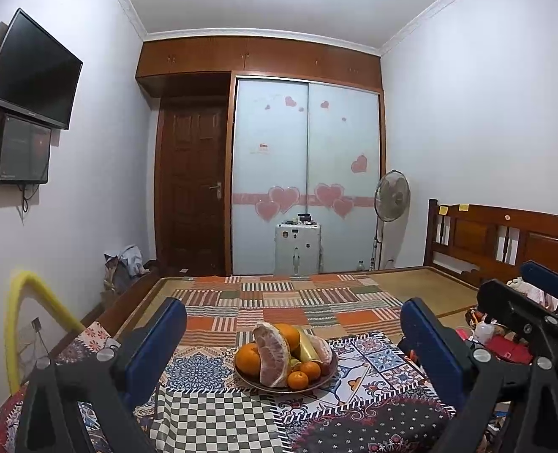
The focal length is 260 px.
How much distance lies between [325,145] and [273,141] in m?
0.485

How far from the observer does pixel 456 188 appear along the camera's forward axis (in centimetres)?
143.7

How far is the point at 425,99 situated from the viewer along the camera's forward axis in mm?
1655

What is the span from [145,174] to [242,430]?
2.922 meters

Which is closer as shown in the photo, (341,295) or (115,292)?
(341,295)

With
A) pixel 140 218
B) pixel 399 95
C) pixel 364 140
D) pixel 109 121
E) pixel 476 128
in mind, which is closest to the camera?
pixel 476 128

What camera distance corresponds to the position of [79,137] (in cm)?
127.1

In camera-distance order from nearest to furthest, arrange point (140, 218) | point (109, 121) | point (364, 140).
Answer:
point (109, 121), point (364, 140), point (140, 218)

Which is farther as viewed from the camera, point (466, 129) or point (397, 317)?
point (466, 129)

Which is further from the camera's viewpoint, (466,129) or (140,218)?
(140,218)

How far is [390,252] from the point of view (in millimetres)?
2275

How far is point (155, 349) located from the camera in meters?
0.086

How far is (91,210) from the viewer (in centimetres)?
151.6

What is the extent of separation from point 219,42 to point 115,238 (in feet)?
6.798

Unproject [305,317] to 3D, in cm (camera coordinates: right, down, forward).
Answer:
(10.9, 38.3, 103.9)

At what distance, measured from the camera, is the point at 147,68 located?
6.468 feet

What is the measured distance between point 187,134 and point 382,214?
2230 mm

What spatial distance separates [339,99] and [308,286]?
6.105ft

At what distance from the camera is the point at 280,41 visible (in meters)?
2.116

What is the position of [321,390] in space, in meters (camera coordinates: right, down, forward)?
(0.068, 0.278, 0.373)

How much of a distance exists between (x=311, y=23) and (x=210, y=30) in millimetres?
992

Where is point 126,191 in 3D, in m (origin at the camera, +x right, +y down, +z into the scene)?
(-1.462, -0.334, 2.160)

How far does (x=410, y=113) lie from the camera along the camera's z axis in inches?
74.69
